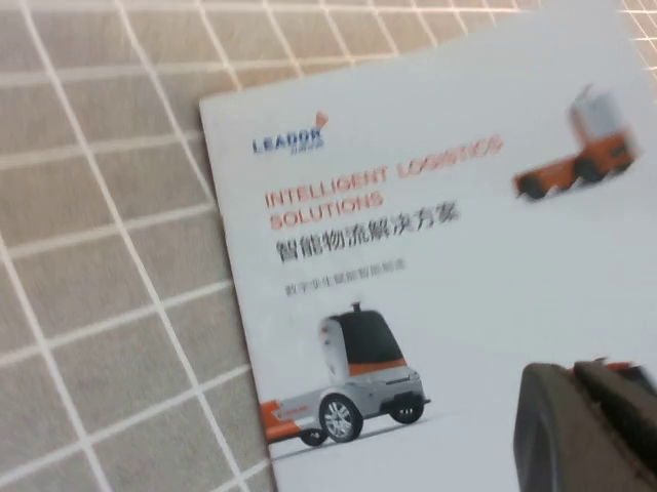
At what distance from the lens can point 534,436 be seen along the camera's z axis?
0.102m

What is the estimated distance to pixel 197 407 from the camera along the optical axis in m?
0.270

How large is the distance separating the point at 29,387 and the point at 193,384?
6.5cm

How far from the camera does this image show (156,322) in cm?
27.7

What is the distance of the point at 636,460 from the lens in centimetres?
8.1

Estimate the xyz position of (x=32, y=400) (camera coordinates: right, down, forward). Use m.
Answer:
(-0.112, 0.056, 0.239)

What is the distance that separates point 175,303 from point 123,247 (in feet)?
0.114

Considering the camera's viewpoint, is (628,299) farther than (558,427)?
Yes

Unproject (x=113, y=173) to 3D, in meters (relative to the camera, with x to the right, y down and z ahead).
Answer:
(-0.101, -0.039, 0.298)

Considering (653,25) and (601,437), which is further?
(653,25)

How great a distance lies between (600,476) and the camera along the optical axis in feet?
0.245

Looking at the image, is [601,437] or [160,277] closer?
[601,437]

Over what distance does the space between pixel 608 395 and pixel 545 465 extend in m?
0.015

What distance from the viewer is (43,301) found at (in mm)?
256

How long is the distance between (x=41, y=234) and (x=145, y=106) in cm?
9.2

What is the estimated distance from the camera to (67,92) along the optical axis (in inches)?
11.92

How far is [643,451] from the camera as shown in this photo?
86mm

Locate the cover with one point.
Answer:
[411, 257]
